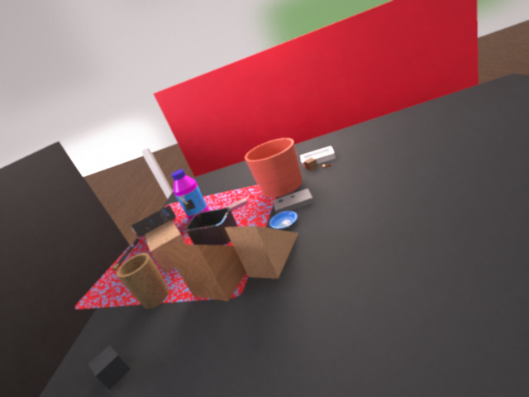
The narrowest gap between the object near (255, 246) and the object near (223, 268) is 6 millimeters.
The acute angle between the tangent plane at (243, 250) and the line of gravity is 0 deg.
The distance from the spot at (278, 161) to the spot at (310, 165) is 129 millimeters.
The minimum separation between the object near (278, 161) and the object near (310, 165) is 30 millimeters.
